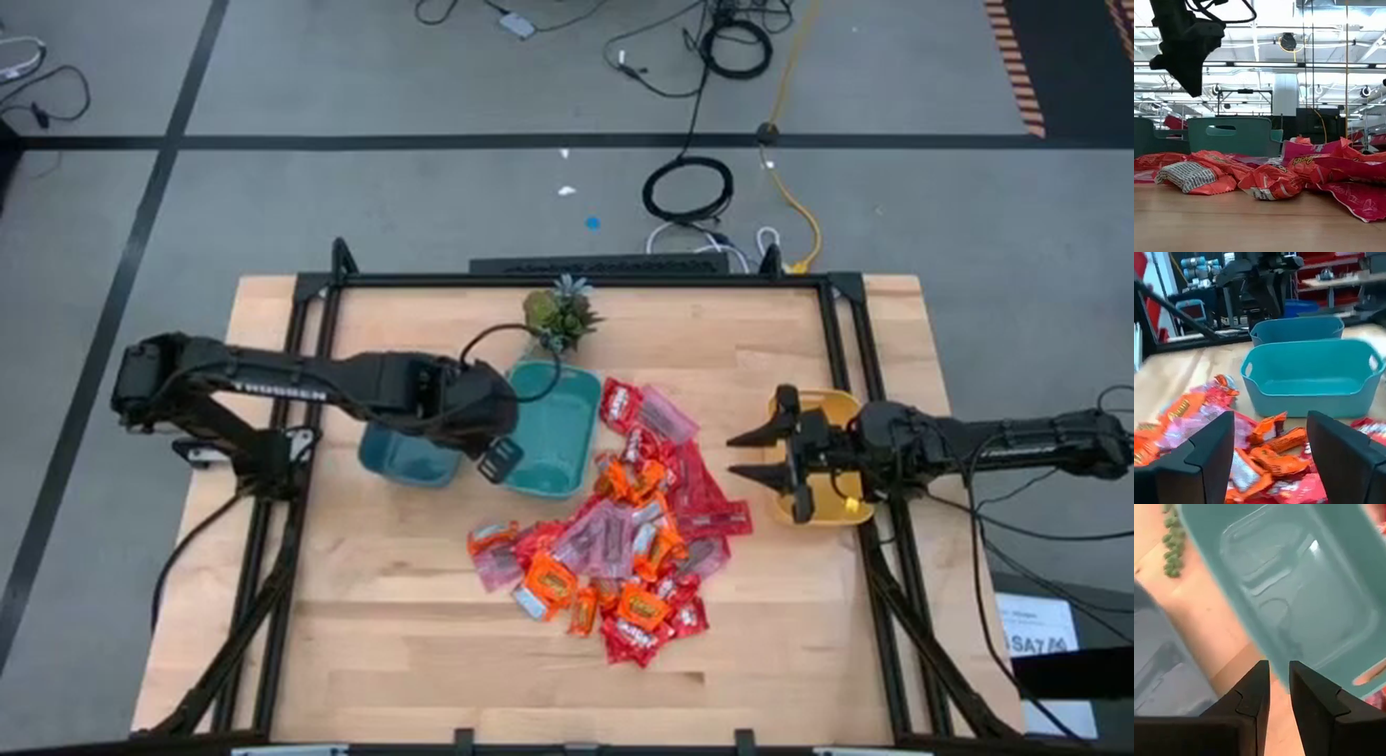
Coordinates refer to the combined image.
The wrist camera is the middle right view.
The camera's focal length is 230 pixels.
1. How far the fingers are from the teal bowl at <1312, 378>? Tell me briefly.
The gap between the jaw tips and the teal bowl at <1312, 378> is about 35.4 centimetres.
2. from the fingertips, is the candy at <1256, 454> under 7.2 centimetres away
No
